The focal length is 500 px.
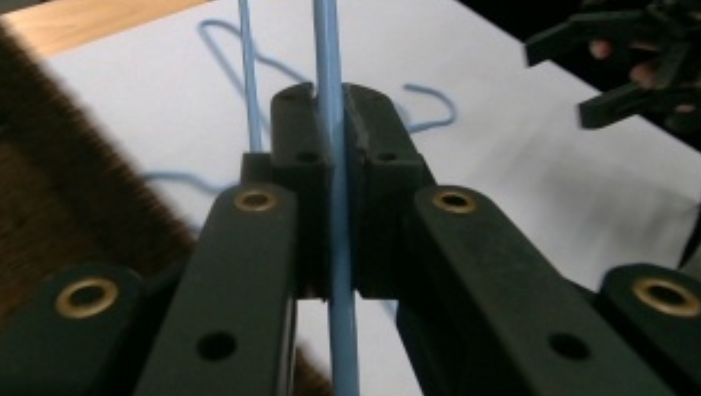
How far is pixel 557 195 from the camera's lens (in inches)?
18.94

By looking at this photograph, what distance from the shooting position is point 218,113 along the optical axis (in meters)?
0.413

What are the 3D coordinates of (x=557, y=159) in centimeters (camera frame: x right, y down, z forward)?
(20.4, -4.0, 51.5)

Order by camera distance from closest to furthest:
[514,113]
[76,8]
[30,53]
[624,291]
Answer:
[624,291]
[30,53]
[76,8]
[514,113]

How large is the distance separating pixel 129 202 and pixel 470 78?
16.78 inches

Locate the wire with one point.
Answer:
(340, 184)

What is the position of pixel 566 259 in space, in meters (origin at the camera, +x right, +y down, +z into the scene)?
(0.178, 0.050, 0.435)

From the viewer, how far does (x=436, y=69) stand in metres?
0.550

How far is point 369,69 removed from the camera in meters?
0.514

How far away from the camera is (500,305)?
62 millimetres

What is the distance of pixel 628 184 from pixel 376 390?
0.358 meters

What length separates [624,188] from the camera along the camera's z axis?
0.516 metres

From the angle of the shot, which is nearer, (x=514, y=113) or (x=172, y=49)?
(x=172, y=49)

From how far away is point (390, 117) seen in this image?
104 mm

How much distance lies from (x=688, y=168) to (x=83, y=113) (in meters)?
0.597

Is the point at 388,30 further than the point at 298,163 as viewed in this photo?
Yes

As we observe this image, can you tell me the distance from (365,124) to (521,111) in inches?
19.24

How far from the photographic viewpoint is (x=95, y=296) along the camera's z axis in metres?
0.064
